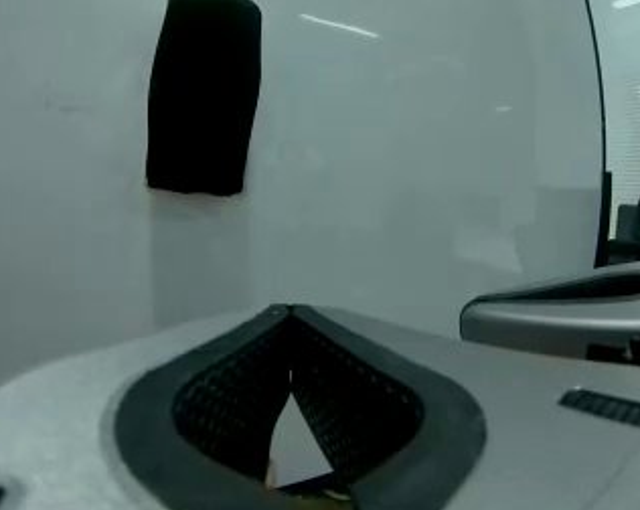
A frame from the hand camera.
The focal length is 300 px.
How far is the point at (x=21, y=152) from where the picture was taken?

roughly 0.114 m

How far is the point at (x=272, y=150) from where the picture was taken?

roughly 0.179 m

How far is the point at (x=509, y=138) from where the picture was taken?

roughly 0.293 m

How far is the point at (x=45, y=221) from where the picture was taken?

roughly 0.132 m

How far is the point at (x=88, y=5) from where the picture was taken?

roughly 0.102 m

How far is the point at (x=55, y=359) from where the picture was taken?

roughly 0.155 m

